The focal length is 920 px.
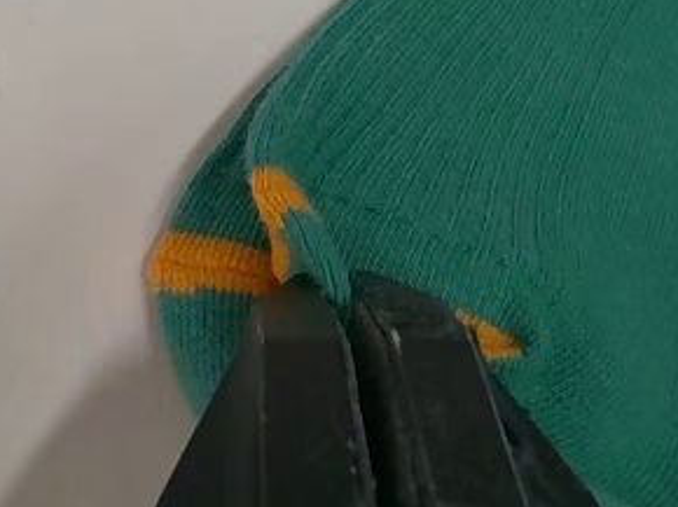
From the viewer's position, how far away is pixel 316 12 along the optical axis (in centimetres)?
13.9

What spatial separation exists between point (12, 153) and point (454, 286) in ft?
0.187

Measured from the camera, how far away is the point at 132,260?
0.113 meters

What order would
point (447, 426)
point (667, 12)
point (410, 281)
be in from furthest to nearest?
point (667, 12) > point (410, 281) > point (447, 426)

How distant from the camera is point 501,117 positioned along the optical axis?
13.0 centimetres

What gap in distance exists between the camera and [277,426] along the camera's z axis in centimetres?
6.6

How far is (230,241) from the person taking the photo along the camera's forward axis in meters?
0.104

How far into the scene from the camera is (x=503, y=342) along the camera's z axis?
11.3 centimetres

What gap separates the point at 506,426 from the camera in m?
0.071

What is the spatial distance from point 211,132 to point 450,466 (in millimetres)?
70

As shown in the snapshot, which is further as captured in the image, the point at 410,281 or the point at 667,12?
the point at 667,12

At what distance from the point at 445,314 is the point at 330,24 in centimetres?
5.6

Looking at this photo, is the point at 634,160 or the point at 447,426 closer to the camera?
the point at 447,426

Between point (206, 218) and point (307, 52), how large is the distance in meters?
0.027

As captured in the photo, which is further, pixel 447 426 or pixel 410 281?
pixel 410 281

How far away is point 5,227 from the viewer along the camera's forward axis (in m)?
0.108

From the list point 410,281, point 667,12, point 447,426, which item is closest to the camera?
point 447,426

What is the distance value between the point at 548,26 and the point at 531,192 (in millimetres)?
31

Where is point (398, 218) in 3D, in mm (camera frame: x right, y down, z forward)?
(7, -4, 114)

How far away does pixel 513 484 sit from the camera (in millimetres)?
66

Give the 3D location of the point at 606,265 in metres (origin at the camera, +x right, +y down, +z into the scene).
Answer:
(0.036, 0.001, 0.129)

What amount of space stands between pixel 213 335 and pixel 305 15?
58mm

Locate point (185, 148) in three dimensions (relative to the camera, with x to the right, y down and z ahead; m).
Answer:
(-0.020, -0.014, 0.121)
